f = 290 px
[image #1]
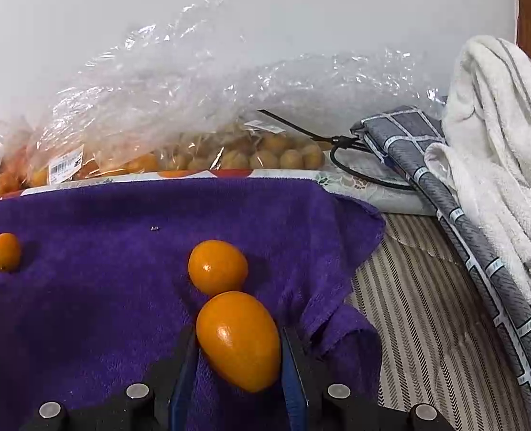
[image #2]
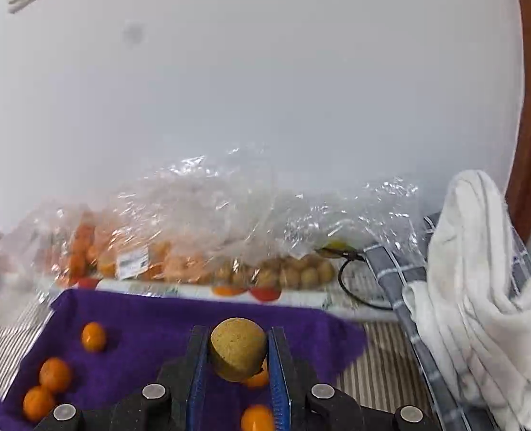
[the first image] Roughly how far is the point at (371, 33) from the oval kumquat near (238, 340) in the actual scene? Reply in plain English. From the point at (371, 33) to the oval kumquat near (238, 340) it is 30.0 centimetres.
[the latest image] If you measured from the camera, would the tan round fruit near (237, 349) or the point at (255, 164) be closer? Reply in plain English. Between the tan round fruit near (237, 349) and the point at (255, 164), the one closer to the camera is the tan round fruit near (237, 349).
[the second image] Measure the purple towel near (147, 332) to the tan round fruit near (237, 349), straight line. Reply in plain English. distance from the purple towel near (147, 332) to the tan round fruit near (237, 349) is roughly 25.5 centimetres
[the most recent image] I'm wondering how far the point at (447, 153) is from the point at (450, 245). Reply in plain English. The straight-line distance between the point at (450, 245) and the point at (447, 153) is 16.1 centimetres.
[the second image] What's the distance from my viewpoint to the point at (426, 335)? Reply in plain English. The point at (426, 335) lies at roughly 23.0 centimetres from the camera.
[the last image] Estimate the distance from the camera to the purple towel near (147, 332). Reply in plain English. From the lens, the purple towel near (147, 332) is about 30.4 centimetres away.
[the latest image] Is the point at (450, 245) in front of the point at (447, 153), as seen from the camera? yep
